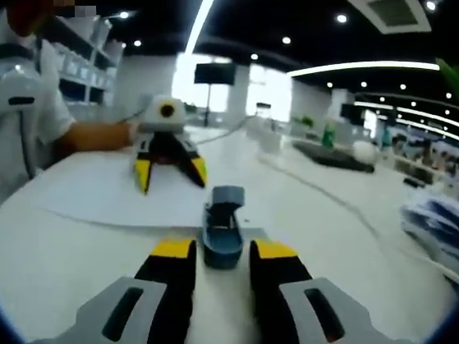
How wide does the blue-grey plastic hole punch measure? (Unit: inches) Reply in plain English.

Probably around 1.0 in.

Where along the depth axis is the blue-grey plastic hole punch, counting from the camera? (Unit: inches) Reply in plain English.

About 4.8 in.

